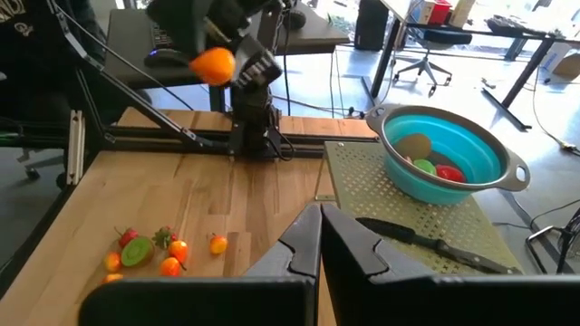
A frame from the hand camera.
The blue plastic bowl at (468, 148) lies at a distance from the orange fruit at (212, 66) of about 44.9 centimeters.
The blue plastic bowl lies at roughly 49.8 centimeters from the camera.
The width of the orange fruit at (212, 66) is 3.3 centimeters.
